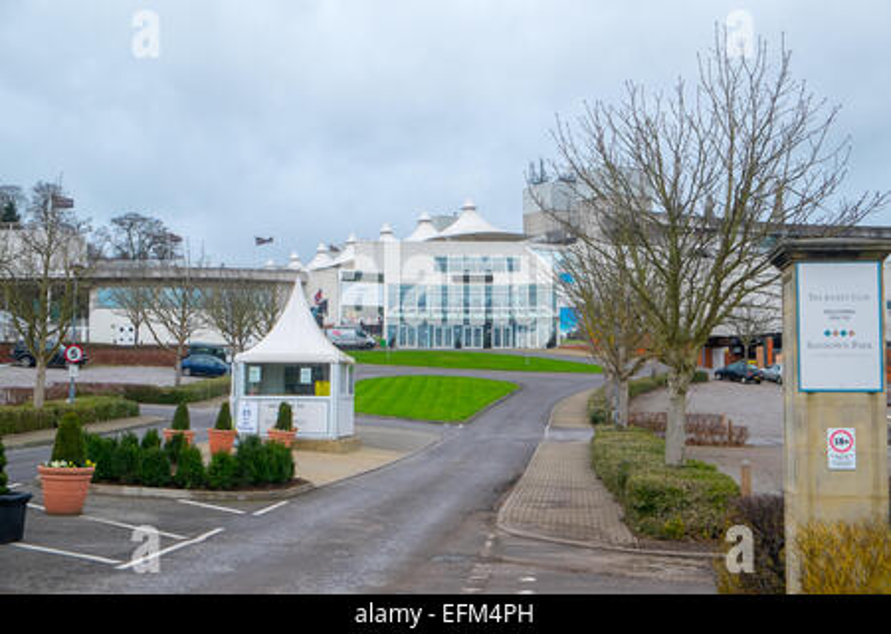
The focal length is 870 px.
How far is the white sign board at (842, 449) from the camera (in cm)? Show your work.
Edge pixels: (840, 427), (840, 470)
Real size ≈ 38.5 cm
Apparent size = 470 − 427 = 43 px
Distance from the camera = focal length × real size ÷ apparent size = 870 × 38.5 ÷ 43 = 779.0 cm
